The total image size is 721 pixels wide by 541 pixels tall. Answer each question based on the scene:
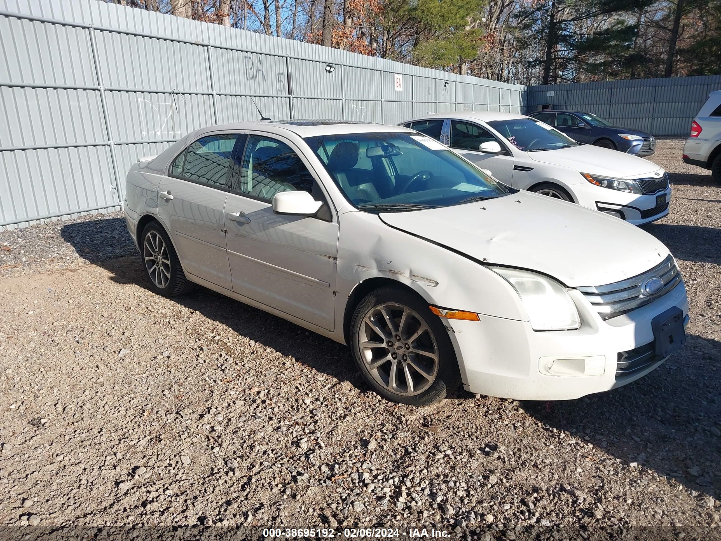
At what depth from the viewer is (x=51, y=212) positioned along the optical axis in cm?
863

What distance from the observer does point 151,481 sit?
2.79 meters

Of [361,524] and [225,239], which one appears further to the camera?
[225,239]

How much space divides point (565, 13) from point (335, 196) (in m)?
41.1

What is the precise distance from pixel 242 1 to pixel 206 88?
915 inches

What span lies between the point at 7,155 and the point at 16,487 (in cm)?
676

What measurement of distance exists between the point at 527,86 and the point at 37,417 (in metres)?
32.7

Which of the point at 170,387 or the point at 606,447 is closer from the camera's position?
the point at 606,447

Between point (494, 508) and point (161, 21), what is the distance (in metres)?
10.0

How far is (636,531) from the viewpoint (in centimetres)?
242

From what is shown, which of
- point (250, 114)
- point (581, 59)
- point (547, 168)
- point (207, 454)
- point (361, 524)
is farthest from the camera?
point (581, 59)

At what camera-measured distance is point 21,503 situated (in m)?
2.65

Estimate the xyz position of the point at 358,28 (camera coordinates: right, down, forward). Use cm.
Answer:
(-13, -1348, 3098)

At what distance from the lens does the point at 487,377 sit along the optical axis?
9.88 feet

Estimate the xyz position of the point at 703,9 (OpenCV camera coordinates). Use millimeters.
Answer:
(19352, -14713, 31281)

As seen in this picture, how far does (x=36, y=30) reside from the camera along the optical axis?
26.6 feet

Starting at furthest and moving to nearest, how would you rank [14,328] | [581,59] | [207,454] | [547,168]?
1. [581,59]
2. [547,168]
3. [14,328]
4. [207,454]

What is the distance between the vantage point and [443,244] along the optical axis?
315 centimetres

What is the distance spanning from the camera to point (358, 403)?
137 inches

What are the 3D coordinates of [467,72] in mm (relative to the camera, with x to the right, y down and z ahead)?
(7331, -13522, 38000)

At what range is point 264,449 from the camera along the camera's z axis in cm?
306

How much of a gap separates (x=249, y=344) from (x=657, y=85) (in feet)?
92.4

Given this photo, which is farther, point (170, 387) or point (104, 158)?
point (104, 158)
